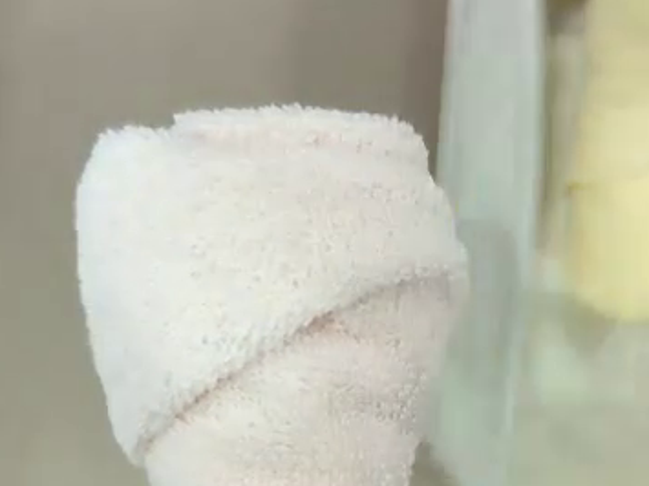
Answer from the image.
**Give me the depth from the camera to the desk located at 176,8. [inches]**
14in

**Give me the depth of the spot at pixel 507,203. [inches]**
11in

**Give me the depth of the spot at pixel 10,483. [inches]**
15in

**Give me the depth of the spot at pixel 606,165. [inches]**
11in

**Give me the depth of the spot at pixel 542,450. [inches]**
14in

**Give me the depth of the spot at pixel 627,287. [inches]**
13in

